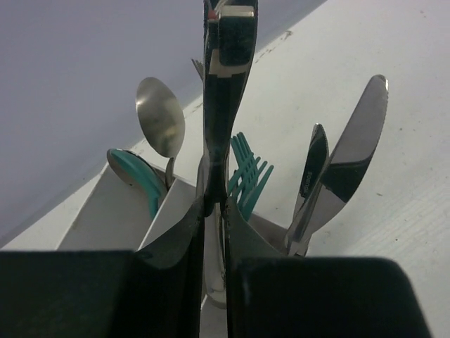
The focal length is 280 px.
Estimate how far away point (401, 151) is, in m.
0.263
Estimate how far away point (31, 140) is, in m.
0.360
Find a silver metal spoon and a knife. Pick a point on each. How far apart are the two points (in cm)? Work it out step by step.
Silver metal spoon: at (158, 108), depth: about 17.0 cm
Knife: at (339, 179), depth: about 14.3 cm
Offset across the image: about 11.0 cm
Depth offset = 17.0 - 14.3 = 2.7 cm
Distance = sqrt(offset across the image^2 + depth offset^2) = sqrt(11.0^2 + 2.7^2) = 11.3 cm
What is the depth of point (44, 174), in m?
0.405
